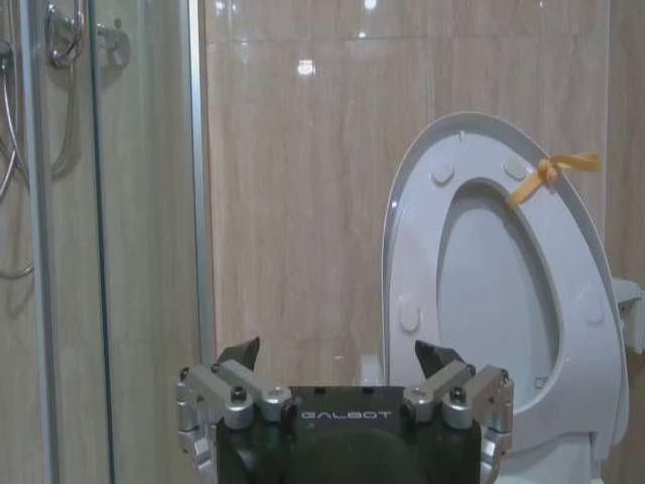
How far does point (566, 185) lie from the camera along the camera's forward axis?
1.882ft

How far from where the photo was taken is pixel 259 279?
84.2 centimetres

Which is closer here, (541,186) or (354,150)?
(541,186)

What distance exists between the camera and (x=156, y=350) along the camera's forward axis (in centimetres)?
69.6

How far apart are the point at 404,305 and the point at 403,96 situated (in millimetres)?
491

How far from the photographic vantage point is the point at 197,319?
83.3 cm

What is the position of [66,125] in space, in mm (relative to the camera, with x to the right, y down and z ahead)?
(-345, -125, 435)

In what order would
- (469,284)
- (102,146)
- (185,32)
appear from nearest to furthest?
(102,146) → (469,284) → (185,32)

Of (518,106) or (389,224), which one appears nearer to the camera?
(389,224)

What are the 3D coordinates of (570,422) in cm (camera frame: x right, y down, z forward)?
(37.9, 19.9, 49.6)

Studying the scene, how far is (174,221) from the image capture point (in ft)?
2.499

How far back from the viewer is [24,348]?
0.875m

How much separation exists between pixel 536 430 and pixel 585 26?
2.677ft

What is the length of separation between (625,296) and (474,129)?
0.459 m

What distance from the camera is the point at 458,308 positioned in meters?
0.590

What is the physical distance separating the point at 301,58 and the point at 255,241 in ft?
1.228

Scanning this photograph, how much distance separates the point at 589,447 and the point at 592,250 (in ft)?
0.780

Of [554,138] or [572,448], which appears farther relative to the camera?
[554,138]

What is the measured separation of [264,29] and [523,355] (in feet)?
2.654

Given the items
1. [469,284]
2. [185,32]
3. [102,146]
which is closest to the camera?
[102,146]

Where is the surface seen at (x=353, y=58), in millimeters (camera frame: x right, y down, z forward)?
(75, -371, 846)

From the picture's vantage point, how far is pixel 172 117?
758 millimetres

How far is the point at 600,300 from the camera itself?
51.9cm
